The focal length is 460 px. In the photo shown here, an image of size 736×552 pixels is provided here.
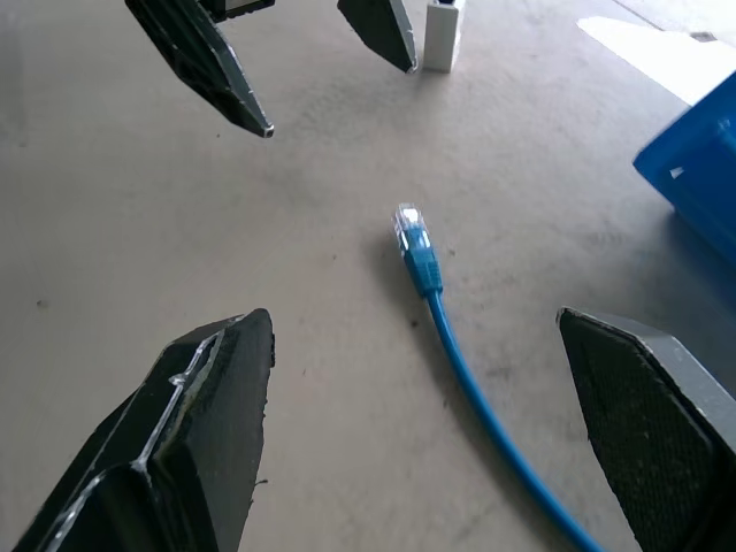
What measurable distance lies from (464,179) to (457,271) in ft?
0.174

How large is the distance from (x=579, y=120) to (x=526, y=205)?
71mm

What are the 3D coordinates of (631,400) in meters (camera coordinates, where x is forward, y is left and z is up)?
(0.074, -0.044, -0.021)

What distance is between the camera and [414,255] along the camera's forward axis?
0.589 ft

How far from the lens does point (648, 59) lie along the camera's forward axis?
0.876 feet

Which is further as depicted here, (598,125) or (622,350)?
(598,125)

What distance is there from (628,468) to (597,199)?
160mm

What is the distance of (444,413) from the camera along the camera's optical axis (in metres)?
0.155

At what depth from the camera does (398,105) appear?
247 millimetres

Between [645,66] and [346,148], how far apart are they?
0.188 m

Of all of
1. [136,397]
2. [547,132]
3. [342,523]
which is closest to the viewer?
[136,397]

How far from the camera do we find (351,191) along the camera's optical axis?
213 mm

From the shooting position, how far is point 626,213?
7.92 inches

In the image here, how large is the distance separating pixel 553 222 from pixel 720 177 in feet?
0.197

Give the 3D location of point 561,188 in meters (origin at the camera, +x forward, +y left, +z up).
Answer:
(0.210, -0.093, 0.041)

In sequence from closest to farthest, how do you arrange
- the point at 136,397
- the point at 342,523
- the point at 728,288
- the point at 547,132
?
the point at 136,397, the point at 342,523, the point at 728,288, the point at 547,132

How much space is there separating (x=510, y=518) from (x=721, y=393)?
93 millimetres

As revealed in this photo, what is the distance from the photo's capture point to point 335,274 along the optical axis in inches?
7.40

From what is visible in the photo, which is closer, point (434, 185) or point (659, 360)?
point (659, 360)

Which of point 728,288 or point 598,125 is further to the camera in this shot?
point 598,125

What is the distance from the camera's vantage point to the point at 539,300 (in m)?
0.178

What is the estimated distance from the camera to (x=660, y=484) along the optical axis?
6.7cm

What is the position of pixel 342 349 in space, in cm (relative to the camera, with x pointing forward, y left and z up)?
(17.0, 0.8, -2.7)
